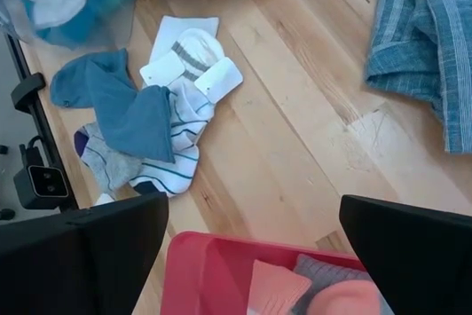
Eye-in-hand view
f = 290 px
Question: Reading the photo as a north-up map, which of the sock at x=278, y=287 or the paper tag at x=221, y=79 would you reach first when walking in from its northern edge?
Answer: the paper tag

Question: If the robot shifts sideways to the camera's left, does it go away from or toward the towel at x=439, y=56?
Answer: away from

